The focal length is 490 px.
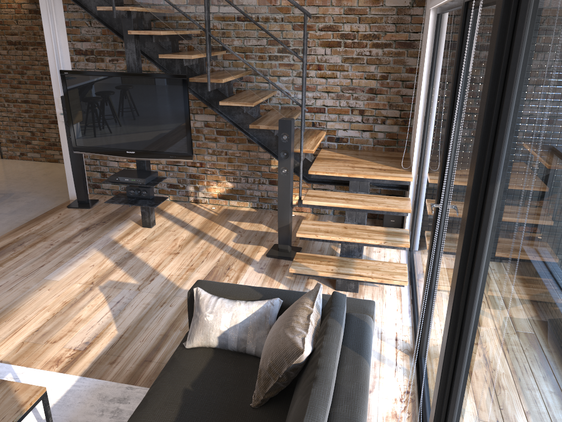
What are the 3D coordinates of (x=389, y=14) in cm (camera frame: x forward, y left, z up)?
(446, -99, 187)

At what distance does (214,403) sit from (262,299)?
1.97 ft

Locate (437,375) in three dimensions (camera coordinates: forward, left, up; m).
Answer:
(1.94, -0.62, -0.63)

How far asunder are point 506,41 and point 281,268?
9.71 ft

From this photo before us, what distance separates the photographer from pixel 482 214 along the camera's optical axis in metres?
1.55

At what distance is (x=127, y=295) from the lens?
3.67 meters

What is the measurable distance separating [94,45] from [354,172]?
314 centimetres

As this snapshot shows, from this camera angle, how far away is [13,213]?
5.76 m

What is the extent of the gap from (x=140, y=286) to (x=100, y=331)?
615 mm

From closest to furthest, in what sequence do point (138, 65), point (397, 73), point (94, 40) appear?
point (138, 65) → point (397, 73) → point (94, 40)

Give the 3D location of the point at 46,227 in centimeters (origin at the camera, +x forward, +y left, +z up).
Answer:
(487, 235, -9)

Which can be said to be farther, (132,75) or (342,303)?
(132,75)

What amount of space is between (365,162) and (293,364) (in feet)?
9.29

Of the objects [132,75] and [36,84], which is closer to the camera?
[132,75]

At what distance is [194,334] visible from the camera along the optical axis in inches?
96.8

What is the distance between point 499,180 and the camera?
1443 millimetres

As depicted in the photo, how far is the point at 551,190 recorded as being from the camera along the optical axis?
100 cm

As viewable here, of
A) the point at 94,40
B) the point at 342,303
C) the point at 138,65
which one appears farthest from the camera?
the point at 94,40

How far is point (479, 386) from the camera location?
1.45 m

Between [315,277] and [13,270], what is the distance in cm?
249

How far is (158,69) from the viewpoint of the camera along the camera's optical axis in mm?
5113

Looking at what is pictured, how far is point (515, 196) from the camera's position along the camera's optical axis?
1.26 m

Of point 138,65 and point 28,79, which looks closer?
point 138,65
